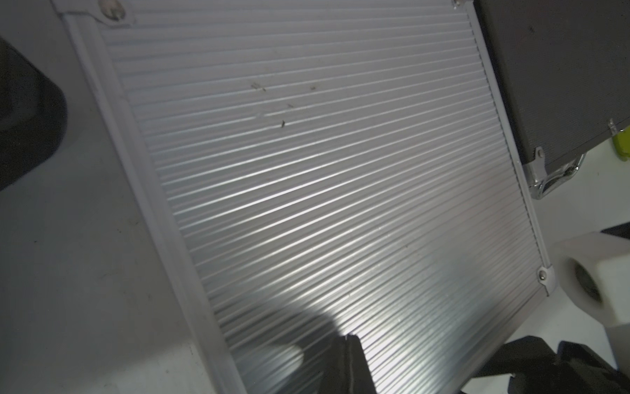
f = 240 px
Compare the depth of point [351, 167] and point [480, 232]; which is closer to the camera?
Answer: point [351, 167]
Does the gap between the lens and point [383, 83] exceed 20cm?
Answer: no
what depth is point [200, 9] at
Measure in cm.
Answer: 8.5cm
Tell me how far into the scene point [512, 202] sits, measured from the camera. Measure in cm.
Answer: 14.5cm
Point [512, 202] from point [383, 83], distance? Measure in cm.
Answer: 11.1cm
